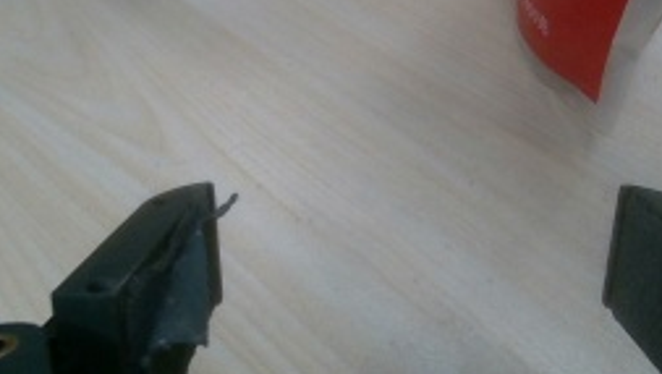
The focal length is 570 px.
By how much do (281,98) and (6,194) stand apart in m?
0.085

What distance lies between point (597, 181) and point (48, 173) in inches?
6.21

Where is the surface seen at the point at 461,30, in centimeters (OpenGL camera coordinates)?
(4.3, 5.2, -18.5)

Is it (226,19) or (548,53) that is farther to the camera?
(226,19)

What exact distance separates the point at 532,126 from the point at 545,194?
0.074 ft

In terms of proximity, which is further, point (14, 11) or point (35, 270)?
point (14, 11)

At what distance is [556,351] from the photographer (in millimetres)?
128

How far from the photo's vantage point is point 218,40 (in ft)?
0.647

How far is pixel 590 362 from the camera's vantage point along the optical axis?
126 mm

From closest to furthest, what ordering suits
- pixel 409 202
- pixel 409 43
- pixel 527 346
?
1. pixel 527 346
2. pixel 409 202
3. pixel 409 43

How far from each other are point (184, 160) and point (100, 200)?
0.026 metres

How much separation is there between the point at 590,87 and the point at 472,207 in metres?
0.048

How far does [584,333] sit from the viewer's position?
0.425 feet

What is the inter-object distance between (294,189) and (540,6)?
0.283 feet

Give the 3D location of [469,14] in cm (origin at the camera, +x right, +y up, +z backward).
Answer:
(4.7, 5.8, -18.9)

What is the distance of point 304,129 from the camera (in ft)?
0.564

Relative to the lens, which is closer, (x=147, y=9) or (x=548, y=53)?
(x=548, y=53)

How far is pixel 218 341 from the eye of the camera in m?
0.138

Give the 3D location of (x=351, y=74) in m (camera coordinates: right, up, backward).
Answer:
(0.007, 0.036, -0.181)

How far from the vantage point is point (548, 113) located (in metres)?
0.163

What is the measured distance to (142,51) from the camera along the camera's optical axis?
0.198 m

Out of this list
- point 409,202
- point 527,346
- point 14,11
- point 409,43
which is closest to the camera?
point 527,346

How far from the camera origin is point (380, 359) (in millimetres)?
131
